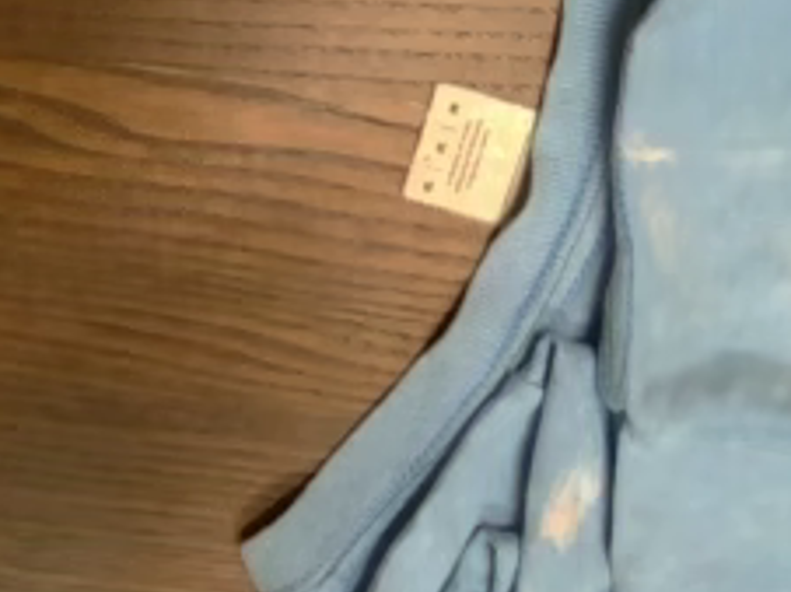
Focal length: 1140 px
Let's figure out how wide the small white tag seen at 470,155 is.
Roughly 2.3 centimeters.
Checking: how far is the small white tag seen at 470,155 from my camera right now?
It's about 25.2 centimeters away.
